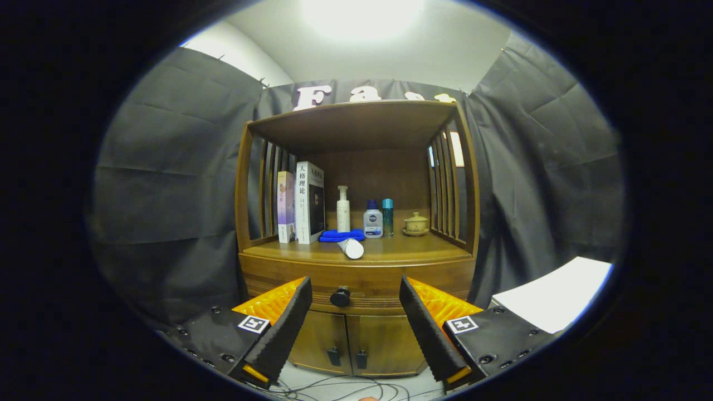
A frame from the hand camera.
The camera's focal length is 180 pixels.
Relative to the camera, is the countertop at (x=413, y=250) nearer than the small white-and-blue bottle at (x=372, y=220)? yes
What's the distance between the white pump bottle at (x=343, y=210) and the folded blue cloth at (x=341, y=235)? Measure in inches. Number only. 4.1
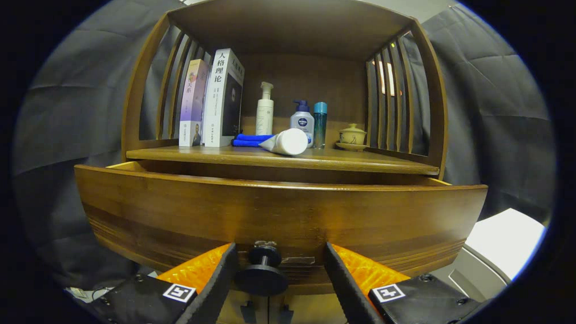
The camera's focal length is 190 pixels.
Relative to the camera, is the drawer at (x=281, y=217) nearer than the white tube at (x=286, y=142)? yes
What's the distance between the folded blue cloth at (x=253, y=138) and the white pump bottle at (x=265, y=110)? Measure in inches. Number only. 4.3
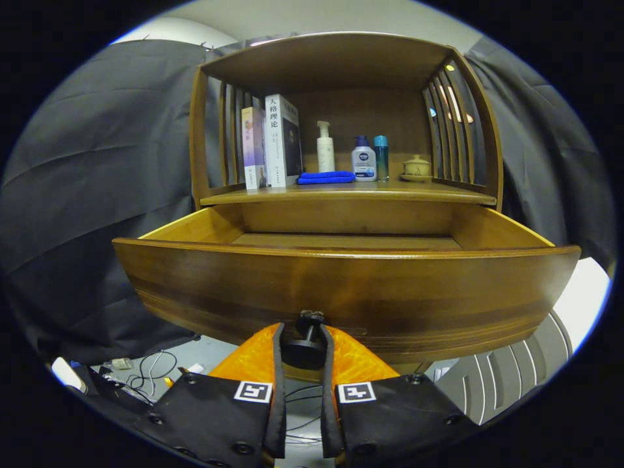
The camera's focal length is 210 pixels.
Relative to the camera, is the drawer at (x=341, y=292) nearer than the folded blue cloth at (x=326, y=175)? yes
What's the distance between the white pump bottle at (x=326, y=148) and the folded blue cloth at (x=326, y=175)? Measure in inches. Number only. 4.0
